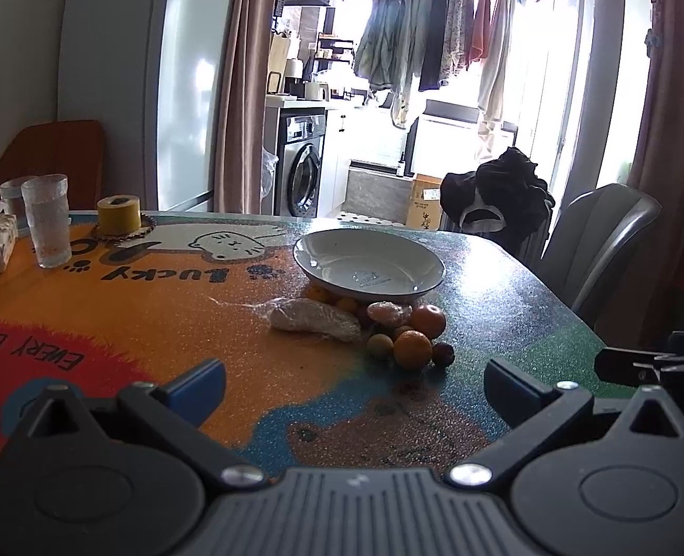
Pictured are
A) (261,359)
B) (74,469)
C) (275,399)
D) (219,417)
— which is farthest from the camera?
(261,359)

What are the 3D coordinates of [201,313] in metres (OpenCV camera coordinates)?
(-0.159, 0.041, 0.422)

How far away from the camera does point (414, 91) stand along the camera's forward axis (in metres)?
2.157

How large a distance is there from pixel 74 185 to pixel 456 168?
8.538ft

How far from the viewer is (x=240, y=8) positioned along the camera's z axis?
1122 mm

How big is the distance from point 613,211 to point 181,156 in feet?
4.580

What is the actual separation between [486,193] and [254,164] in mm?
916

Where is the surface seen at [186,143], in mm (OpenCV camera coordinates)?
(-514, -438, 1153)

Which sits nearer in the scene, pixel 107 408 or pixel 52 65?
pixel 107 408

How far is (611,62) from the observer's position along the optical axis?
3.359ft

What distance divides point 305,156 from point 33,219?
178.9 cm

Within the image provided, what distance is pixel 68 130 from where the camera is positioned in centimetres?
96.3

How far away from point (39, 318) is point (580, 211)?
1.424 meters

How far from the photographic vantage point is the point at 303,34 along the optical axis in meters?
2.655

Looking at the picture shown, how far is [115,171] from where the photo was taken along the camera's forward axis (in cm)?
106.2

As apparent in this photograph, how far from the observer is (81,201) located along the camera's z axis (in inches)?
38.00

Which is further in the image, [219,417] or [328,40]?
[328,40]

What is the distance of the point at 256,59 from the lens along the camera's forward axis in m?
1.278

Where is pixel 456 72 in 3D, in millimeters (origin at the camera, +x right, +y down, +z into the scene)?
(672, -1219, 2013)

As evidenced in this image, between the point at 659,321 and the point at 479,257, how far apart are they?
3.634ft

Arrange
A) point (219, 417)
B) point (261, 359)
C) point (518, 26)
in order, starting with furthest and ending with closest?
point (518, 26) > point (261, 359) > point (219, 417)

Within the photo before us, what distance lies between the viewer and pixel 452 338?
17.16 inches

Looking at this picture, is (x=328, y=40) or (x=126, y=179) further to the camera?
(x=328, y=40)
